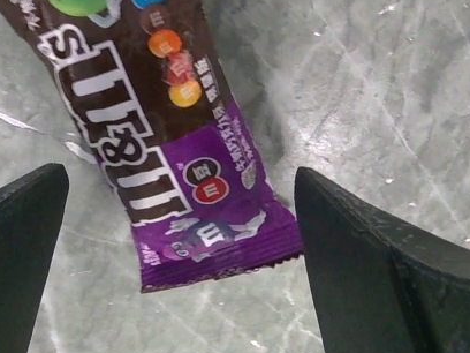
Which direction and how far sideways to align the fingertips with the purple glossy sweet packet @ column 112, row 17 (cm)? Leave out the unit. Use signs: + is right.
-2.4

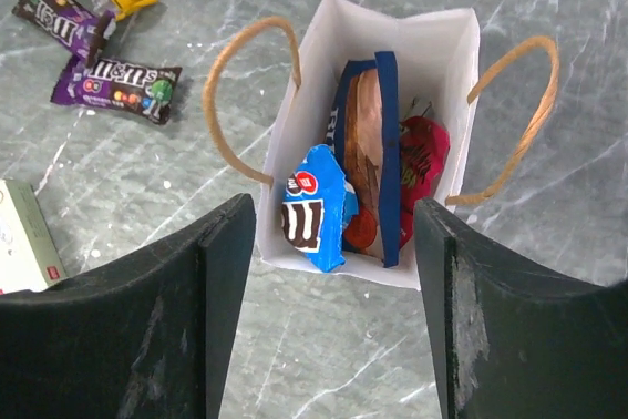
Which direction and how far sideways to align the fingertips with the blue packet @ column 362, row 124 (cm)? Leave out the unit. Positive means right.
1.1

